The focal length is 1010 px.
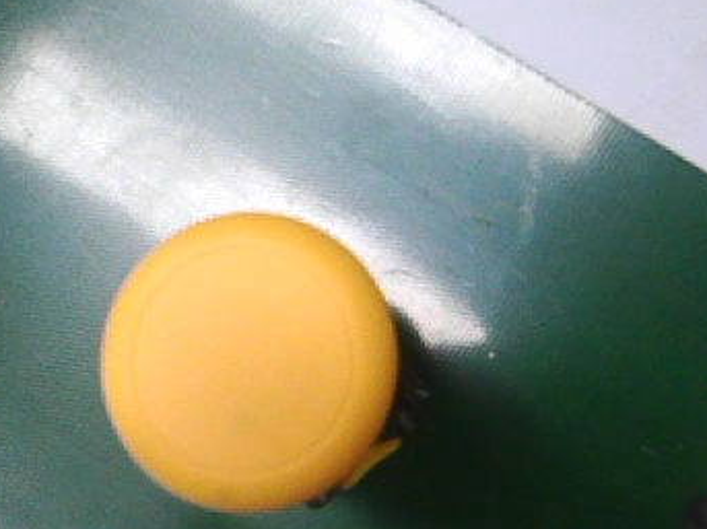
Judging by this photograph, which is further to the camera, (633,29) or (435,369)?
(633,29)

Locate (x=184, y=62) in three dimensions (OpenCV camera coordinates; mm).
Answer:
(-35, -42, 211)

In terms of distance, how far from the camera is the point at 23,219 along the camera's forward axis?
0.210m

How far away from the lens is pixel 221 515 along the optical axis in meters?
0.199

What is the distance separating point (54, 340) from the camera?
206mm

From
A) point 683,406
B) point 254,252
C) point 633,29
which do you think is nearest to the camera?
point 254,252

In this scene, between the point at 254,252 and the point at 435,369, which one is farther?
the point at 435,369

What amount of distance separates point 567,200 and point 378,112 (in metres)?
0.042

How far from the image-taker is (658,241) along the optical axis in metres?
0.199

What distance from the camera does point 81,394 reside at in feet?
0.670

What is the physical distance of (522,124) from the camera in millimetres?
204

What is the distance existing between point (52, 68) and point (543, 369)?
0.387ft

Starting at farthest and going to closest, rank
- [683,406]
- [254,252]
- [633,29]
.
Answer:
[633,29], [683,406], [254,252]

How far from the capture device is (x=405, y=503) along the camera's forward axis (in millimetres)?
197

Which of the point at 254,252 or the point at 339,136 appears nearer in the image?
the point at 254,252

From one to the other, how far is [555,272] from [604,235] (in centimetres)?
1.2

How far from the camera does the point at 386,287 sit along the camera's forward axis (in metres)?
0.202

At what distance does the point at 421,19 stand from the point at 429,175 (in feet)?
0.105

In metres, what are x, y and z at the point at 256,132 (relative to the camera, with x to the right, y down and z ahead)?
(-0.020, -0.027, 0.208)

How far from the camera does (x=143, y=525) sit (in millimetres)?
200

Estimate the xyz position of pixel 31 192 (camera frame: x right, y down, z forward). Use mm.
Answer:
(-67, -15, 210)

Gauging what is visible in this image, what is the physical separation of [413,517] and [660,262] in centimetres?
6.9

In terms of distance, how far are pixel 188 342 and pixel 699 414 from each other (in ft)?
0.399
